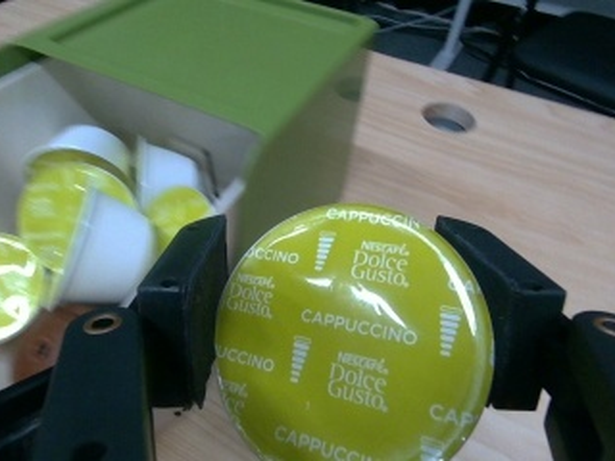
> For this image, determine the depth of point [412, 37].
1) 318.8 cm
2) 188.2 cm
2
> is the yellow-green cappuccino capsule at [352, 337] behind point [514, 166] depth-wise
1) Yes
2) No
2
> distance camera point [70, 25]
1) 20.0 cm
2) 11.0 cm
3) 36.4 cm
1
